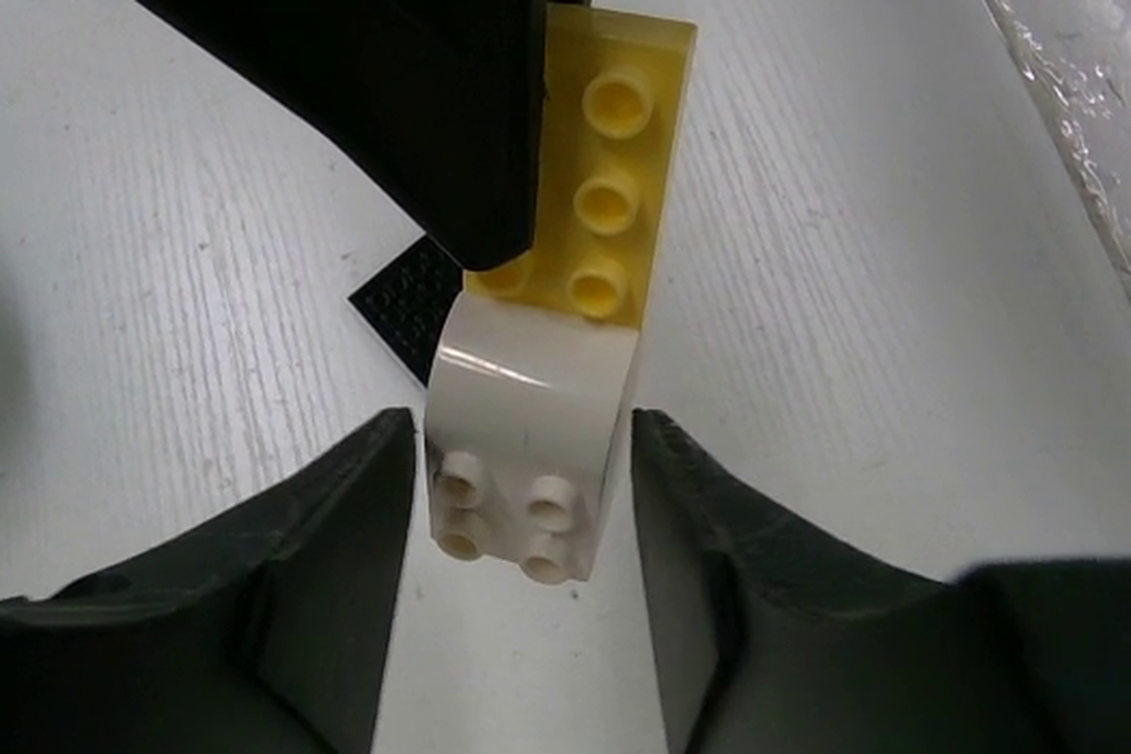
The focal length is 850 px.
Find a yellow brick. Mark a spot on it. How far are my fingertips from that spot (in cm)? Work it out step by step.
Where the fingertips would meet: pixel (518, 427), depth: about 14.9 cm
Yellow brick: pixel (615, 65), depth: about 11.3 cm
Forward = object depth - fingertip depth = 11.3 - 14.9 = -3.6 cm
Right of the fingertips: about 1.4 cm
Down from the fingertips: about -5.2 cm
Straight-line distance = sqrt(forward^2 + right^2 + down^2) = sqrt((-3.6)^2 + 1.4^2 + (-5.2)^2) = 6.5 cm
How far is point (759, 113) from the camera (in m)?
0.31
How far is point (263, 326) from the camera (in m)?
0.29
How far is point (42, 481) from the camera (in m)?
0.27
